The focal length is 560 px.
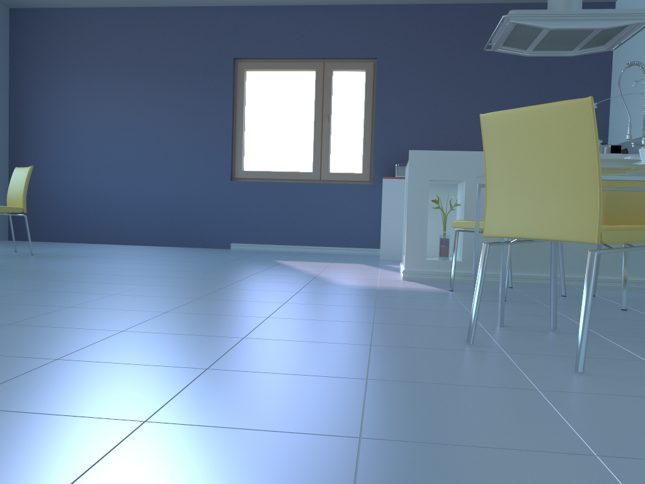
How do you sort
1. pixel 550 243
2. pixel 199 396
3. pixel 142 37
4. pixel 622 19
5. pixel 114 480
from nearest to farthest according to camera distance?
pixel 114 480 < pixel 199 396 < pixel 550 243 < pixel 622 19 < pixel 142 37

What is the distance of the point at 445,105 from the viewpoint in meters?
5.53

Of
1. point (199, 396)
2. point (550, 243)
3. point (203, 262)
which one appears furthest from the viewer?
point (203, 262)

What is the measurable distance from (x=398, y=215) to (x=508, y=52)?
1.68m

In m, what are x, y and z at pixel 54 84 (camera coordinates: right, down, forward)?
(-2.87, -1.68, 5.98)

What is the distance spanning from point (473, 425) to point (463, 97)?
493cm

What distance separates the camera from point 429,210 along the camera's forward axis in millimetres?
3782

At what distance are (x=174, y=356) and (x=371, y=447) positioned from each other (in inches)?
28.3

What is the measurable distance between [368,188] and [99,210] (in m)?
2.88

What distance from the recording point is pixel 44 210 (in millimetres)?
6059

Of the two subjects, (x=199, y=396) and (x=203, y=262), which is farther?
(x=203, y=262)

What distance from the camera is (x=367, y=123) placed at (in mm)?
5671

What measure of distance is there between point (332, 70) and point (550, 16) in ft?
8.99

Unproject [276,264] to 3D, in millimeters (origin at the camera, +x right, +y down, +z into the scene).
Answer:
(-353, 170, 4255)

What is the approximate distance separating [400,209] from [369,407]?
13.2ft

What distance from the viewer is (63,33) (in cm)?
595

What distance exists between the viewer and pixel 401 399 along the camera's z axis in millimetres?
1174

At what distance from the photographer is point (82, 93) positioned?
5.95m

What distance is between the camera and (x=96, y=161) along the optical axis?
19.6 ft

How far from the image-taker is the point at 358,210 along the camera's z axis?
5.67 metres

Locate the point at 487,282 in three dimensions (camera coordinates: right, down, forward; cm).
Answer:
(101, 25, 340)

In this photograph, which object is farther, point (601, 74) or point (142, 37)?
point (142, 37)

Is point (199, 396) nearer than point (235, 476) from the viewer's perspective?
No
